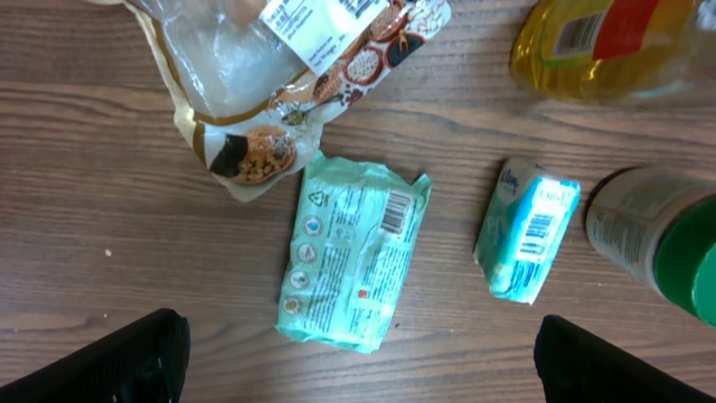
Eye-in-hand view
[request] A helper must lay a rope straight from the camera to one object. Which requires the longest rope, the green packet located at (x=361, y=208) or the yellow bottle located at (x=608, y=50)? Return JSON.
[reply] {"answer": "the green packet"}
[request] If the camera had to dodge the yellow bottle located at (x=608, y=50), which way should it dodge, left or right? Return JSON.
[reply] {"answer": "left"}
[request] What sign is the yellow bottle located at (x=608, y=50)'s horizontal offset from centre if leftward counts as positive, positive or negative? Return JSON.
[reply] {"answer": "negative"}
